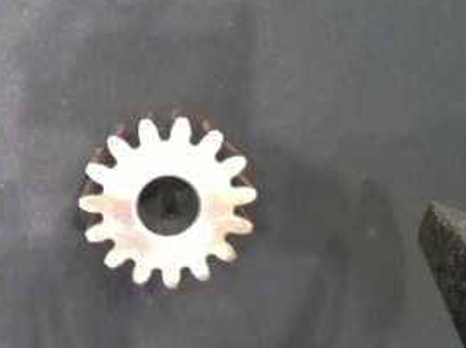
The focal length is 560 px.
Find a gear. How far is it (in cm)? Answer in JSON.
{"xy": [176, 161], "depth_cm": 12.9}
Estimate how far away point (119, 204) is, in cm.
13.2
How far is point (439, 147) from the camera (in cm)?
15.5
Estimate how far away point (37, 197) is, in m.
0.160
